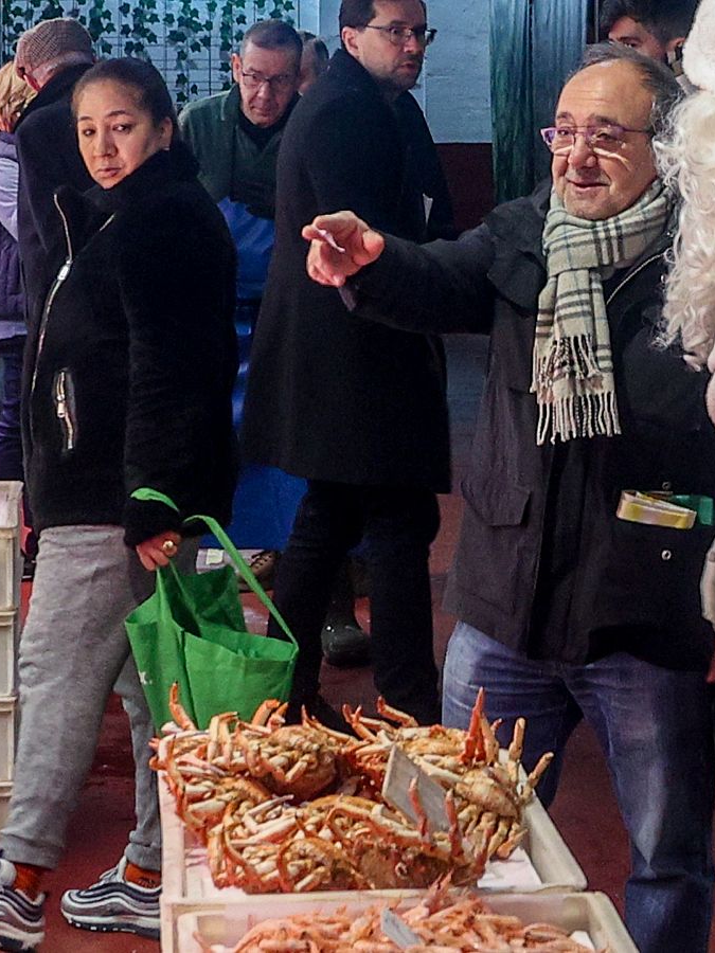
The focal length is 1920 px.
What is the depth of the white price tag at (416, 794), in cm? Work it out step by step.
Endpoints: (385, 768), (450, 828)
Actual size ~ 10.0 cm
Size in the image = sqrt((450 - 385)**2 + (828 - 768)**2) = 88 px
Distance from the camera = focal length * actual size / size in the image = 1920 * 10.0 / 88 = 218.2 cm
